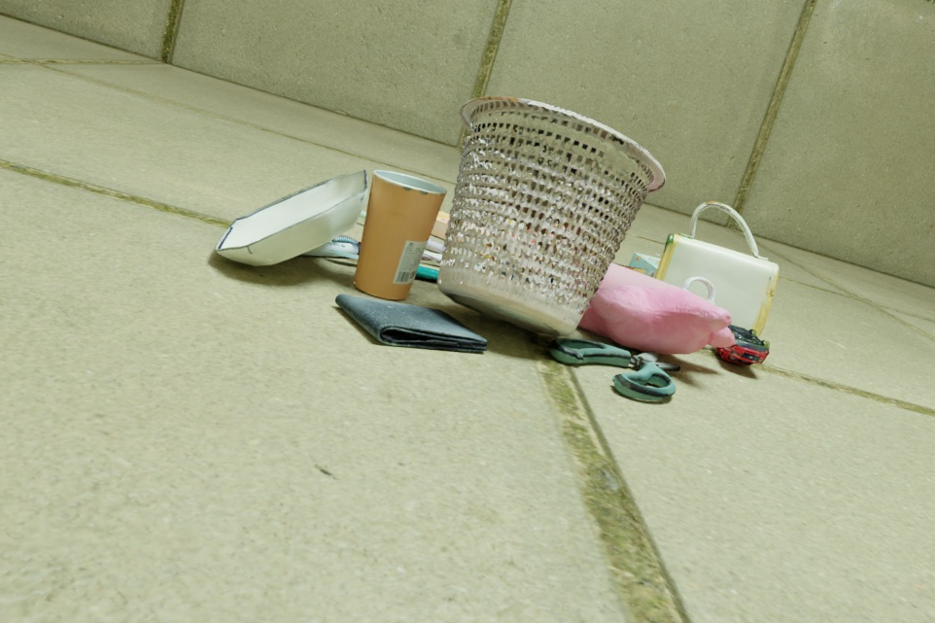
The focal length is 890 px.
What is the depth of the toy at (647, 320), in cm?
102.2
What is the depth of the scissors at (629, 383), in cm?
92.7
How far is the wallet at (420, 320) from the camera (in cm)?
83.9
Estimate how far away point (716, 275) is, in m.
1.225
